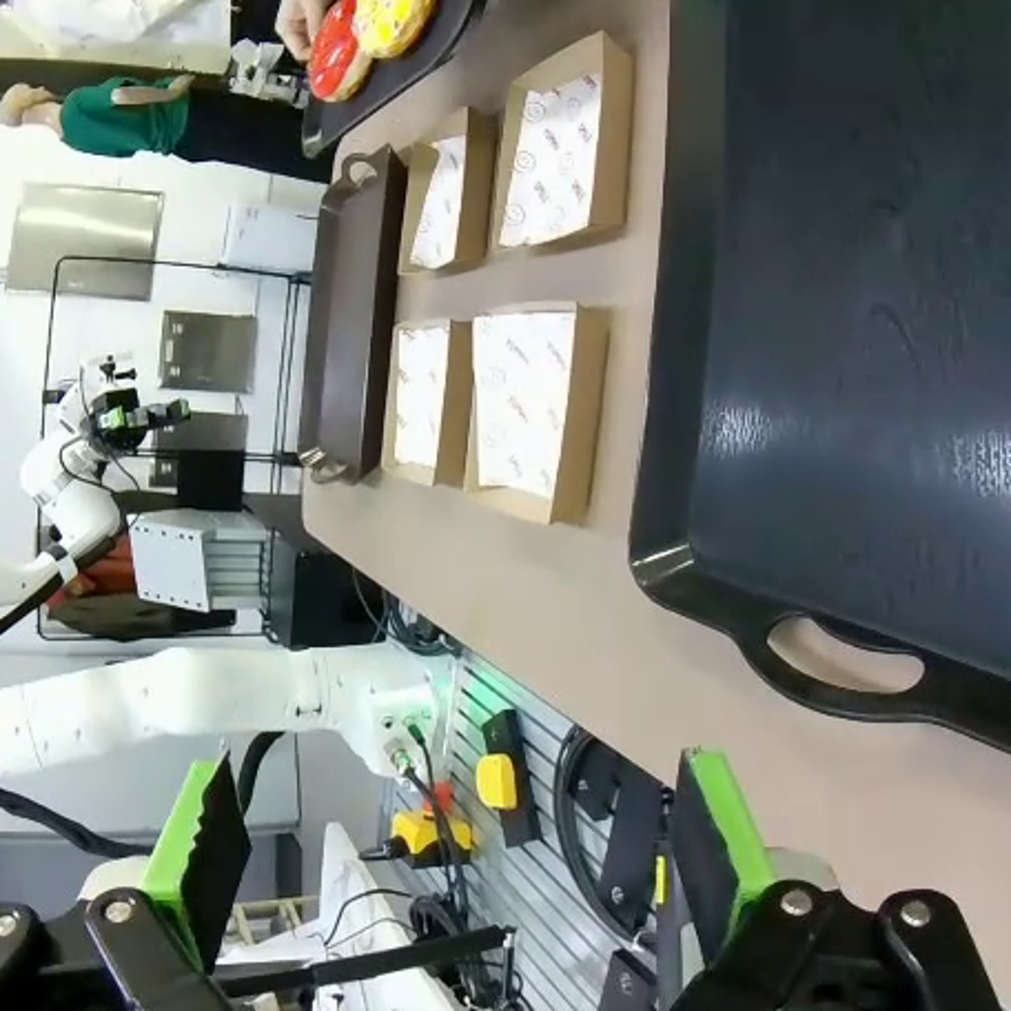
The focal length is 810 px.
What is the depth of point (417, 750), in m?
1.015
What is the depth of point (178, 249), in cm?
380.8
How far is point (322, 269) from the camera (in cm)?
110.5
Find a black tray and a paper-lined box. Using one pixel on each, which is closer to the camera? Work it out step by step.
Black tray: pixel (896, 426), depth ~ 30.0 cm
Paper-lined box: pixel (429, 382), depth ~ 70.6 cm
Depths: 30.0 < 70.6
Closer to the camera: black tray
